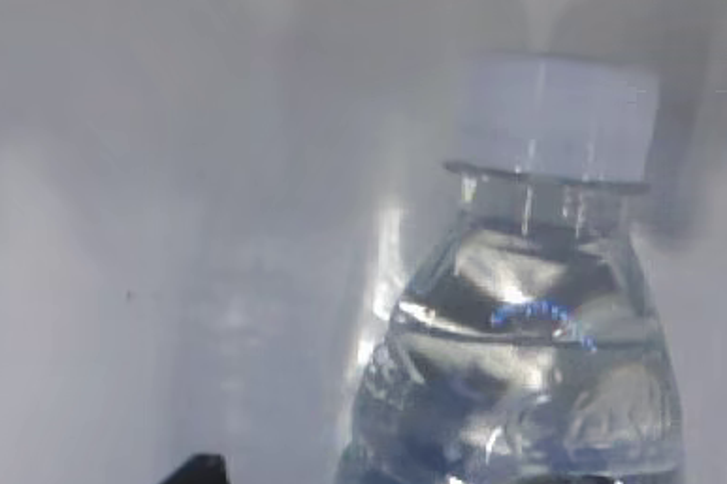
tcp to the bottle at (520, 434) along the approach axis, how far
0.7 inches
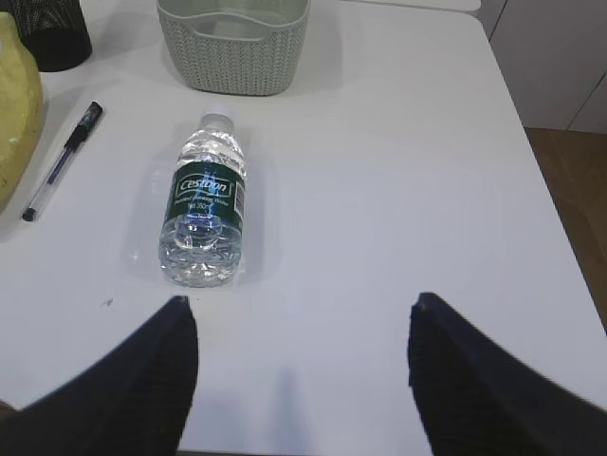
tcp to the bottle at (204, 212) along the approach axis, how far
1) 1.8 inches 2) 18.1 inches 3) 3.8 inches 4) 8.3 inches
4
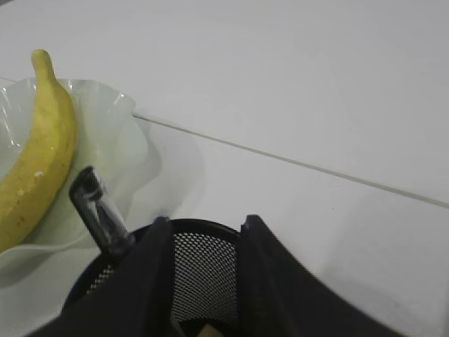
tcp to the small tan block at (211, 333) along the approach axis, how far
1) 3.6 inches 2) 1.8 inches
2
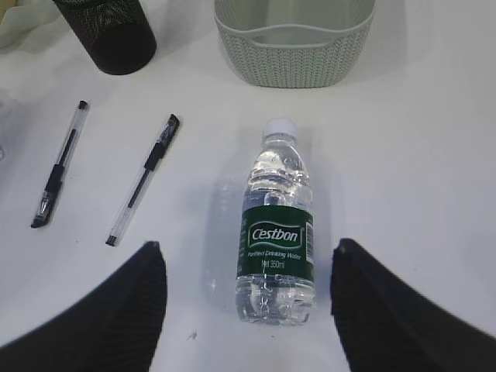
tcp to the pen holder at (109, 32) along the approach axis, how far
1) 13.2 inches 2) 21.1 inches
1
